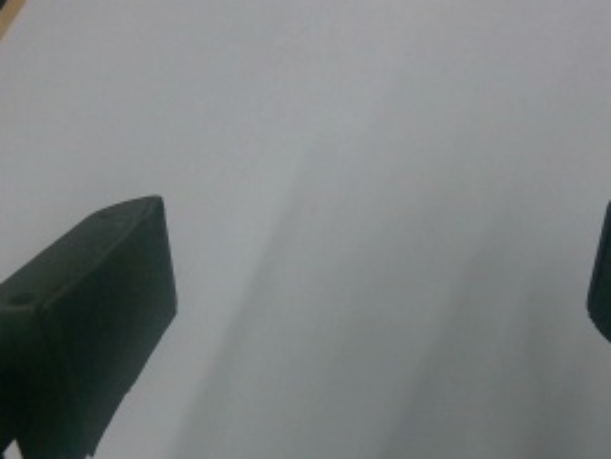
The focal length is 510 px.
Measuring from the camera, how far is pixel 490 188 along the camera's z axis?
0.16 meters

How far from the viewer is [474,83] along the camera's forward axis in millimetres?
173

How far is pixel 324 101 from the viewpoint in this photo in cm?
20.0

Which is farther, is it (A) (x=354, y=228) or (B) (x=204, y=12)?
(B) (x=204, y=12)

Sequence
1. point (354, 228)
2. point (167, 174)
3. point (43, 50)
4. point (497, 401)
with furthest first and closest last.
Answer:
point (43, 50) > point (167, 174) > point (354, 228) > point (497, 401)

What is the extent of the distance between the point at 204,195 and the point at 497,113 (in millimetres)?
116

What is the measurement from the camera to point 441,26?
0.615ft

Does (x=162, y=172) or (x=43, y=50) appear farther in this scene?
(x=43, y=50)

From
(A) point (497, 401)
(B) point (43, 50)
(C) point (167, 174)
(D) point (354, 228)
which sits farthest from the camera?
(B) point (43, 50)

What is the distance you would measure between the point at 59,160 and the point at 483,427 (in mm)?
225

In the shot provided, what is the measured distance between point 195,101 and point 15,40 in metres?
0.17

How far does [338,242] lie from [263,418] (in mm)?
63

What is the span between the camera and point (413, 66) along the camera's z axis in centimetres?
18.7

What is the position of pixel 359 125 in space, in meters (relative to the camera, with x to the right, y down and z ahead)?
(0.020, -0.038, 0.188)

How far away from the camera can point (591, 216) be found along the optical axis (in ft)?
0.48

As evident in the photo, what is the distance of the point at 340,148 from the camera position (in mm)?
189

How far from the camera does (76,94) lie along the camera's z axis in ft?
0.90

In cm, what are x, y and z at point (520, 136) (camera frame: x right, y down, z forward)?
(7.0, -3.0, 15.9)

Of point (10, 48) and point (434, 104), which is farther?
point (10, 48)

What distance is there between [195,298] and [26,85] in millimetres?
189

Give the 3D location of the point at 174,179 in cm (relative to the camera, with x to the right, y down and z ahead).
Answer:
(-5.5, -2.1, 22.2)

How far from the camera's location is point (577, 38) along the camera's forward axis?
163mm

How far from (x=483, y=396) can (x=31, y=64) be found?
0.30 m
